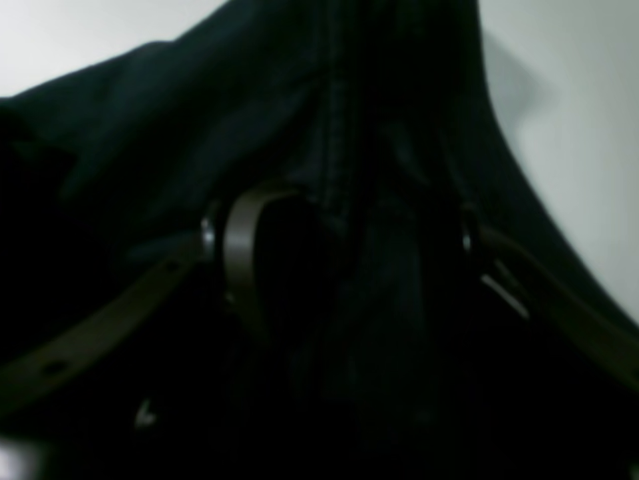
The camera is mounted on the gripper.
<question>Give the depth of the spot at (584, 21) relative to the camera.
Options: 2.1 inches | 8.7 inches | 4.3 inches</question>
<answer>4.3 inches</answer>
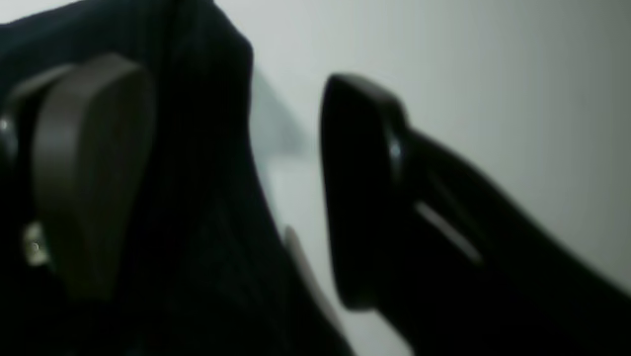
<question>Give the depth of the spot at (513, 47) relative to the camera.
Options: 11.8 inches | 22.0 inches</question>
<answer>11.8 inches</answer>
